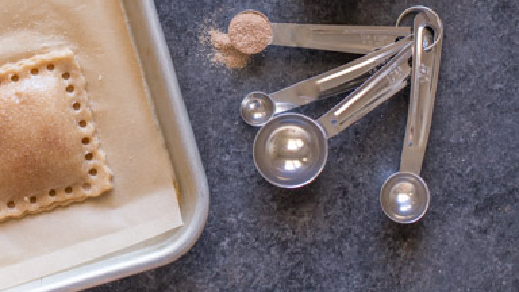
Input: Where along the depth axis is the square pastry pocket near (23, 138), counting from the camera?
Output: ~55.6 centimetres.
Input: What's the spatial distance between the measuring spoon set near (368, 88) and the point at (19, 0)?
Output: ~18.1 centimetres.
Input: Need depth of the point at (19, 0) from the camera.
Output: ~56.4 centimetres.
Input: How far from the point at (216, 107) is the metal measuring spoon near (423, 91)?
Output: ~10.5 centimetres.
